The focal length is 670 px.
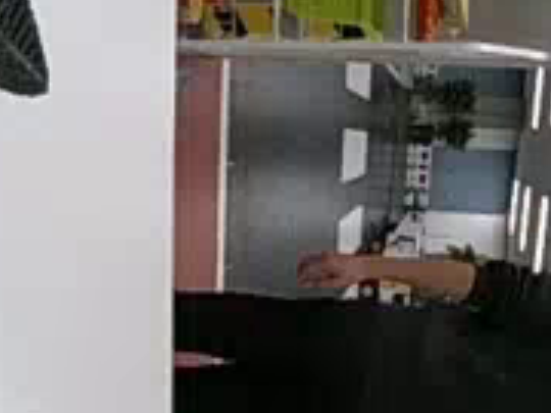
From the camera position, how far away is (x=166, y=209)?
1.764 ft

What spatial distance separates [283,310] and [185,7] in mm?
718

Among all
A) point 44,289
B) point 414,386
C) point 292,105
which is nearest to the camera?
point 44,289

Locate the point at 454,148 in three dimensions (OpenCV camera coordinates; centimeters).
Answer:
(194.1, -62.1, 714.6)

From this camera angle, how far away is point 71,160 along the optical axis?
1.323 feet

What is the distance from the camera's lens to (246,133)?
11.015ft

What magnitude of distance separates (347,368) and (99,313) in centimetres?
88.7

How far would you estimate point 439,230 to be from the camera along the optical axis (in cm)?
732.7

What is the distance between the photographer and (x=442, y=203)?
23.862 ft

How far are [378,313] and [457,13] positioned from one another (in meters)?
0.64

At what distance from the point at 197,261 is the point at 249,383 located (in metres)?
1.60

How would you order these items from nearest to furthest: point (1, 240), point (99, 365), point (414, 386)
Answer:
point (1, 240), point (99, 365), point (414, 386)

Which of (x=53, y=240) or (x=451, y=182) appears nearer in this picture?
(x=53, y=240)

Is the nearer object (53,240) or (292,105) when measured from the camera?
(53,240)

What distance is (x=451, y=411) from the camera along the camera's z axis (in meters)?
1.18

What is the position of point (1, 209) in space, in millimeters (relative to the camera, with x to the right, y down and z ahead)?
(-138, 2, 343)

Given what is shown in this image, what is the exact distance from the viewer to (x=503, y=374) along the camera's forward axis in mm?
1174

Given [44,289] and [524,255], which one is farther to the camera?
[524,255]

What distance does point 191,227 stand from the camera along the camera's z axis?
2818 millimetres

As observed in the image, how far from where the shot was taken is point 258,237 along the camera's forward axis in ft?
12.07

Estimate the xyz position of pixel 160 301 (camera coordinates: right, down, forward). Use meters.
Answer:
(-0.092, 0.077, 0.537)

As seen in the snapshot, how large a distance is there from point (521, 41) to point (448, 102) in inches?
204.41

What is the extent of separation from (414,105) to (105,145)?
692.0 centimetres
